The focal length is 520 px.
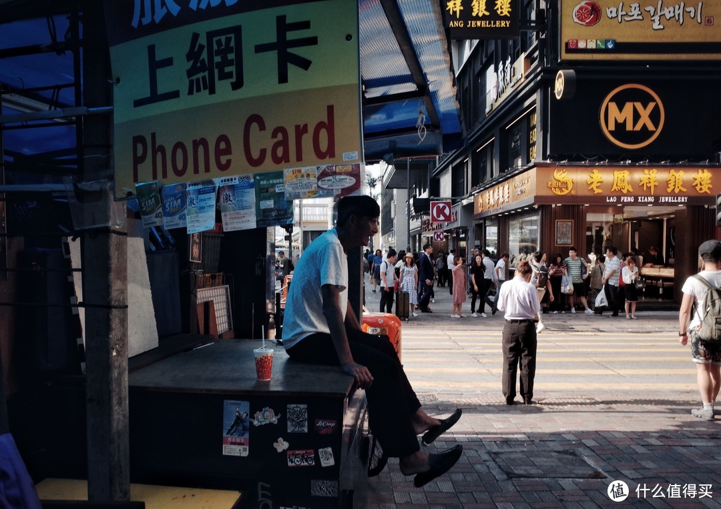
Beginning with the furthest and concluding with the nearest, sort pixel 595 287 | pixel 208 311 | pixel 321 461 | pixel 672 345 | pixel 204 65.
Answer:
pixel 595 287, pixel 672 345, pixel 208 311, pixel 321 461, pixel 204 65

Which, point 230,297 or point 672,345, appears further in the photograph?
point 672,345

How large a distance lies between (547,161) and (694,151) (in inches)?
203

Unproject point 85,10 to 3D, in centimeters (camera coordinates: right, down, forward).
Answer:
(-136, -121, 258)

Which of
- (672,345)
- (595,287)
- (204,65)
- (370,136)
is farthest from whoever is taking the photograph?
(595,287)

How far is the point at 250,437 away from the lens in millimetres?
3119

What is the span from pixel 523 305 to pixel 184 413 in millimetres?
4666

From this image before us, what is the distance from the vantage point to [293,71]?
2.43m

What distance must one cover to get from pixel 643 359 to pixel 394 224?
50.6 metres

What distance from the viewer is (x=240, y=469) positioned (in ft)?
10.2

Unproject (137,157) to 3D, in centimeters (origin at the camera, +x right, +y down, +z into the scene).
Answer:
(-108, -47, 253)

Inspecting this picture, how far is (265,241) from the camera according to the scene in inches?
235

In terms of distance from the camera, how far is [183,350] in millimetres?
4195

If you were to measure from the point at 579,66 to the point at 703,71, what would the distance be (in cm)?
417

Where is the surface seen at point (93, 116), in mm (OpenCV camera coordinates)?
(-1265, -654, 2469)

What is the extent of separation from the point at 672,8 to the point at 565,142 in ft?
17.9

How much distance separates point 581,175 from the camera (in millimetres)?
17812

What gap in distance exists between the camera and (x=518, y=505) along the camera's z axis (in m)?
4.03

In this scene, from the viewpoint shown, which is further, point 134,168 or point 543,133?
point 543,133

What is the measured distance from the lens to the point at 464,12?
51.7 feet

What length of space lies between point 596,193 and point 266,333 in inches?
588

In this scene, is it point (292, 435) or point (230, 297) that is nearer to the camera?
point (292, 435)

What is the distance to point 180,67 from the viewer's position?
2.50 metres
